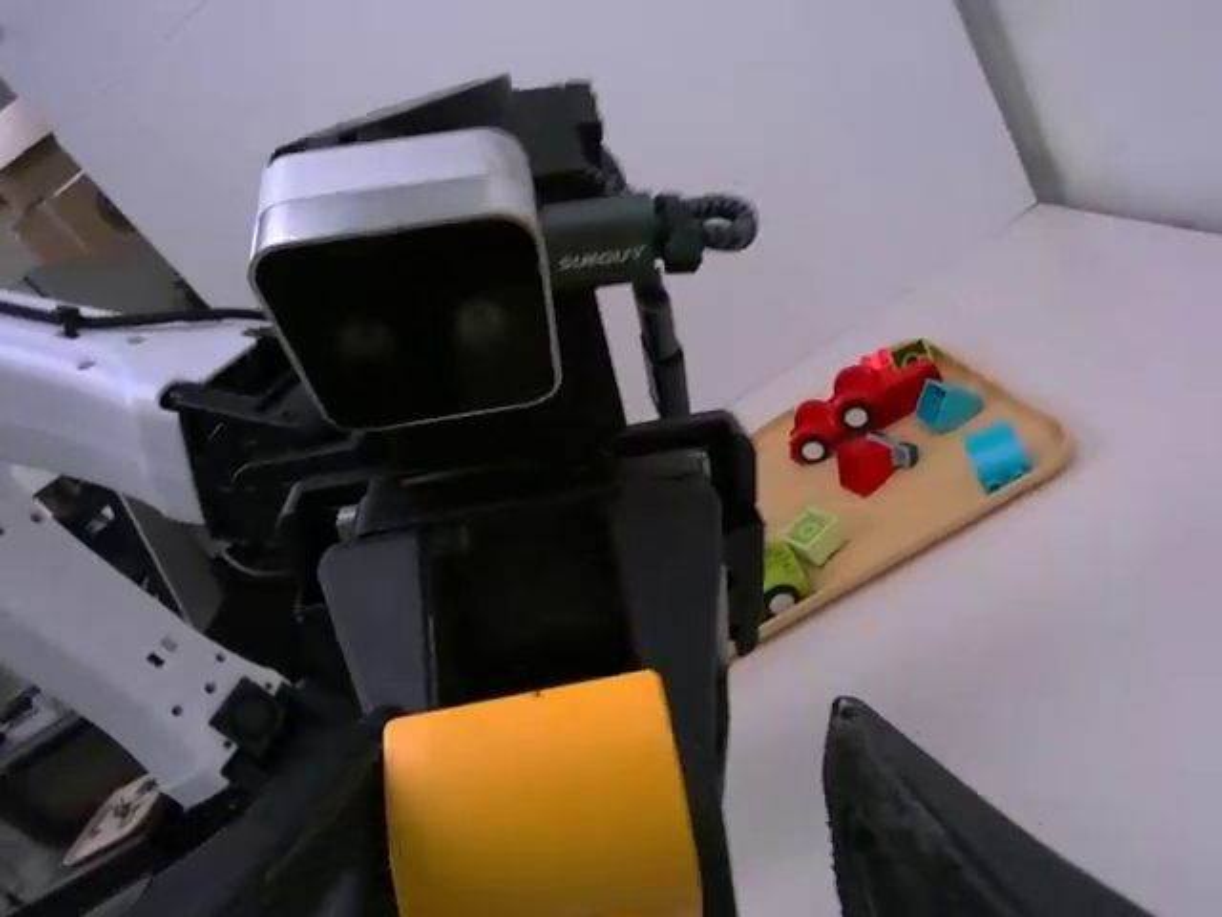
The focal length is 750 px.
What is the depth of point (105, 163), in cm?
70.9
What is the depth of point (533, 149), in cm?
11.8
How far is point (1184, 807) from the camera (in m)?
0.301
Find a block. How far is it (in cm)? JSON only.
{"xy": [547, 803], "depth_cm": 7.8}
